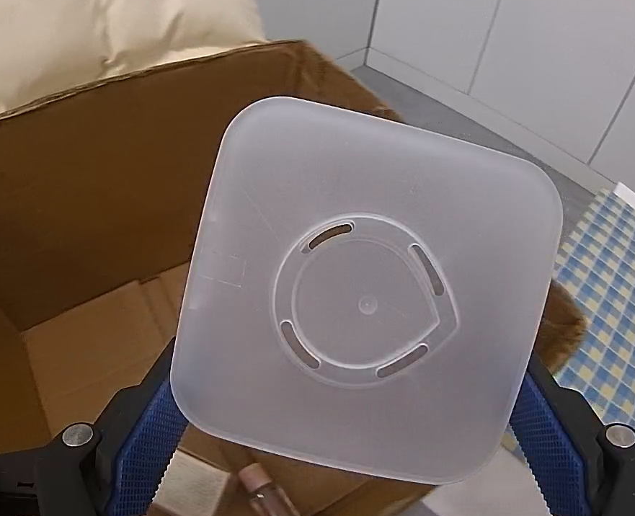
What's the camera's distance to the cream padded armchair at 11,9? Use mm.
290 mm
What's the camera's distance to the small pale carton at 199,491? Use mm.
245 mm
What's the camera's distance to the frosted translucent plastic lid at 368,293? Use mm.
90 mm
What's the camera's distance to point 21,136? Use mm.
223 mm
